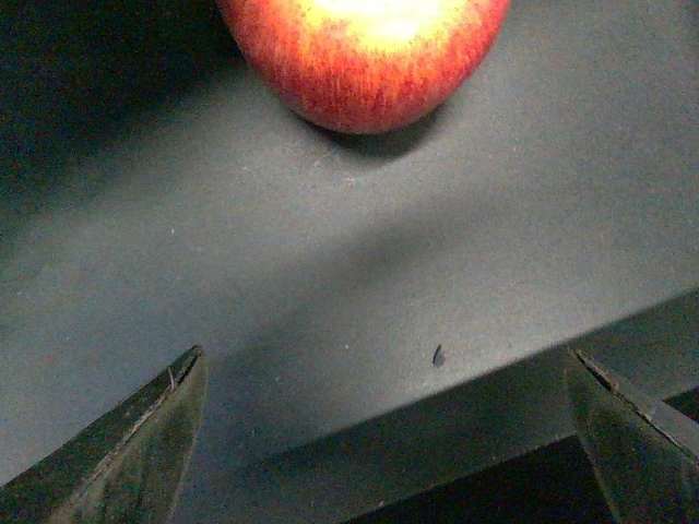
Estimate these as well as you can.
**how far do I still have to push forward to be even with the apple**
3.0cm or so.

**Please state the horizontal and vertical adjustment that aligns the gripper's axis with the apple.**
The move is 0.6cm to the left and 6.0cm up.

